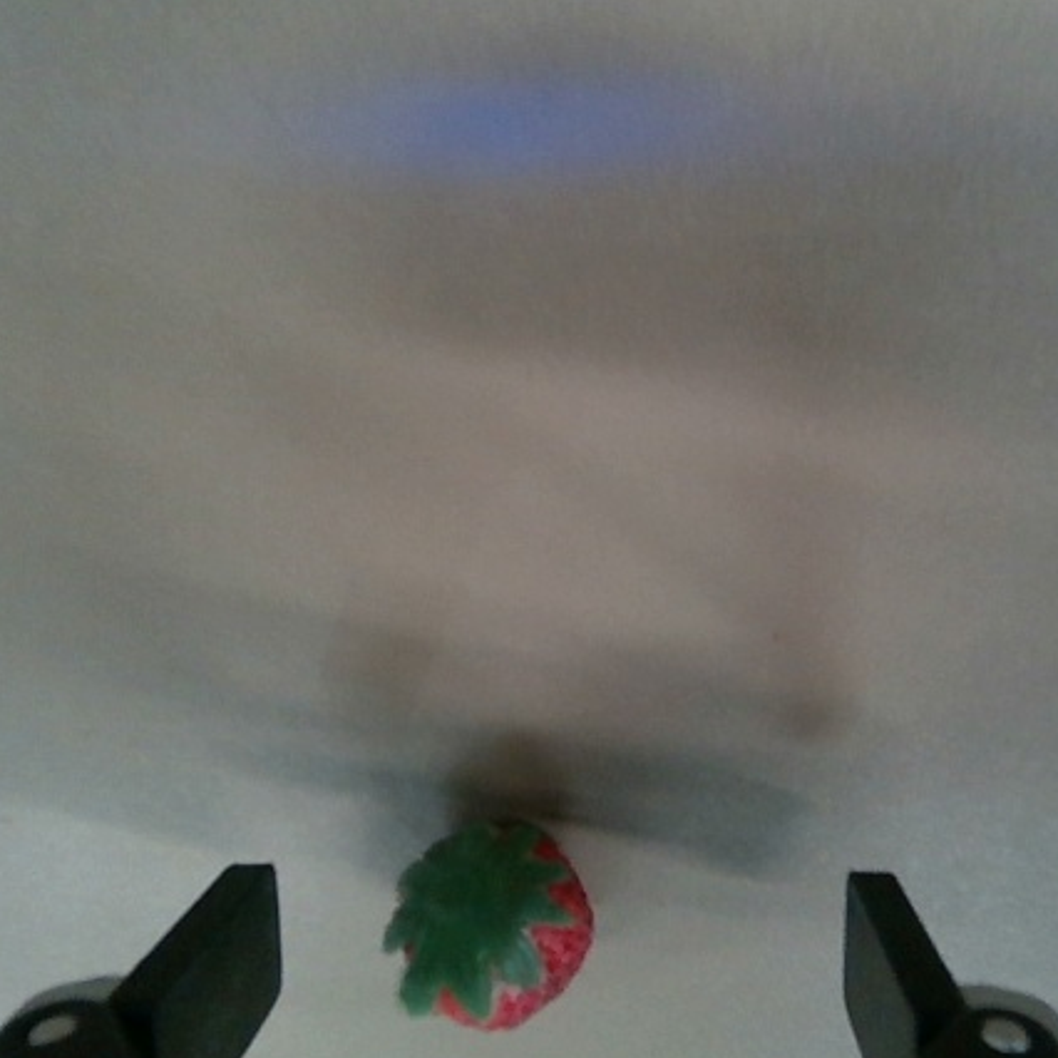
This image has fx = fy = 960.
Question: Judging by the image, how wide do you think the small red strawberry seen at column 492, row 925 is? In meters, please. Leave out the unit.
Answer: 0.029

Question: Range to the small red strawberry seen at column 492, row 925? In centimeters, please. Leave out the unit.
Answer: 14.3

